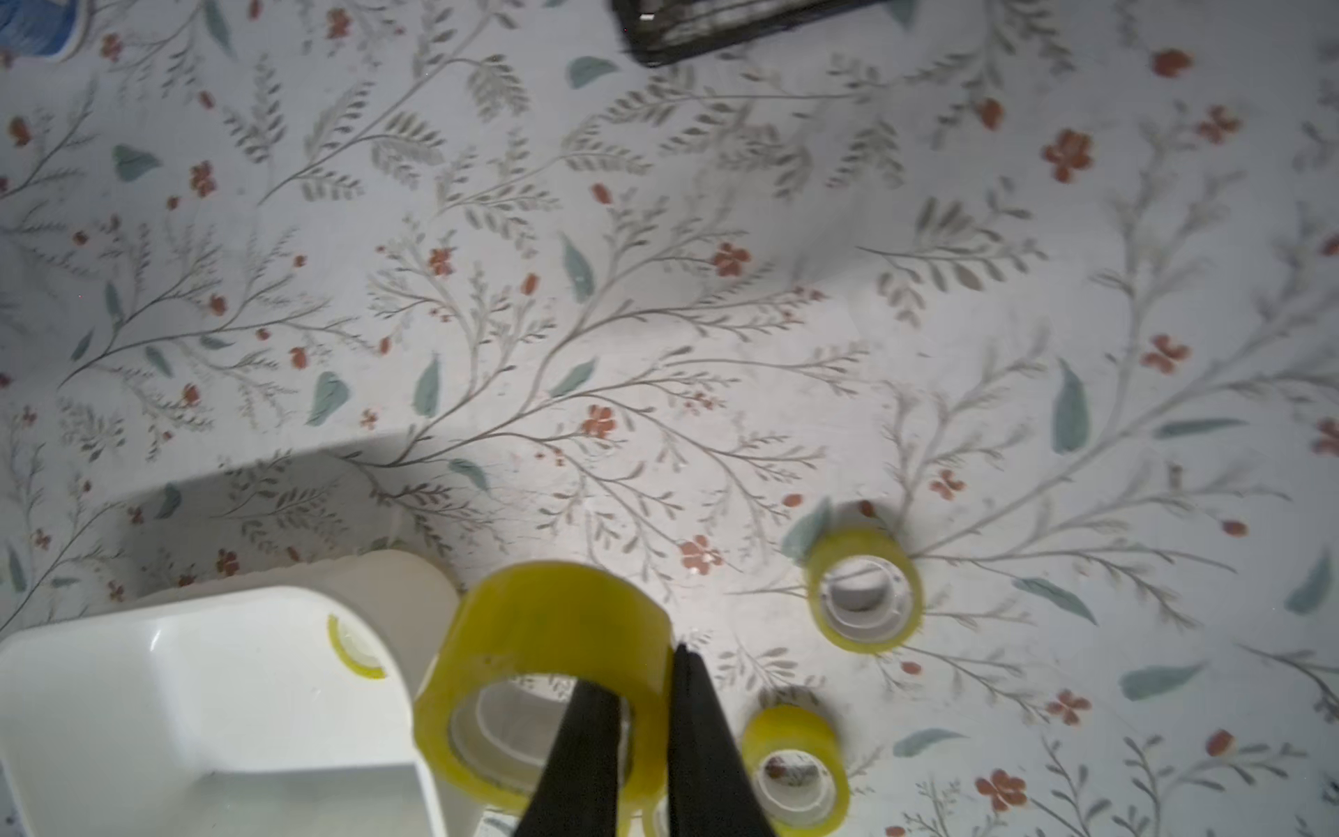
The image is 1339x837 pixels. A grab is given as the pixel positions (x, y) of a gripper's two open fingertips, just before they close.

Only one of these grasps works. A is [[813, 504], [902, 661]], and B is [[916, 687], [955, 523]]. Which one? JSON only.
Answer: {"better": "A", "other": "slips"}

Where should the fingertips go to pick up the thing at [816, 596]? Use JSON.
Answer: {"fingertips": [[787, 613], [935, 550]]}

